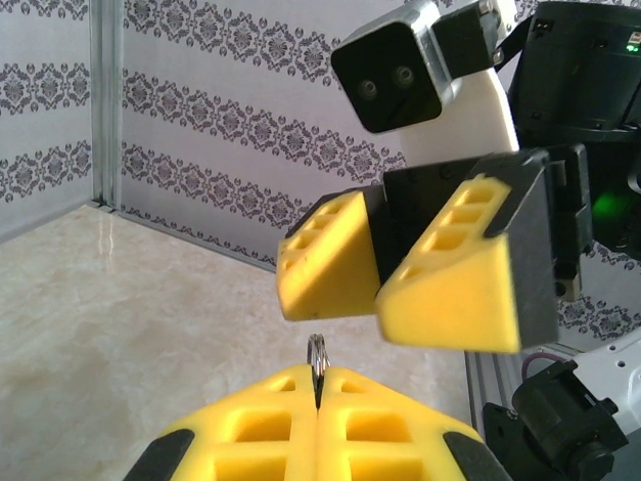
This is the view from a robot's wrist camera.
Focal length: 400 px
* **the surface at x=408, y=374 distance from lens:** 0.555 meters
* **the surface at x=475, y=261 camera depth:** 0.105 meters
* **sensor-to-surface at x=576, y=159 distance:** 0.145 meters
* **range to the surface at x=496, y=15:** 0.150 meters
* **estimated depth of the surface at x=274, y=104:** 0.662 meters
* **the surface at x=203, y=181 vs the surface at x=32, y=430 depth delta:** 0.389 meters
